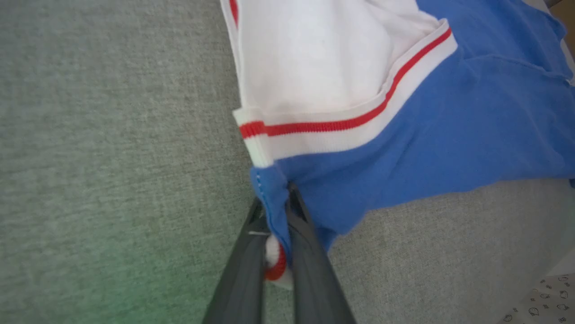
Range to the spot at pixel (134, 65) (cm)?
It's 9.1 centimetres away.
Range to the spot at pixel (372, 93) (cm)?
It's 11.2 centimetres away.
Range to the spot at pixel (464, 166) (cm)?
It's 14.2 centimetres away.
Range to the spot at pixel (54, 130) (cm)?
It's 7.8 centimetres away.
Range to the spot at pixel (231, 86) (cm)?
It's 10.1 centimetres away.
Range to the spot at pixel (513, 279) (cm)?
It's 16.6 centimetres away.
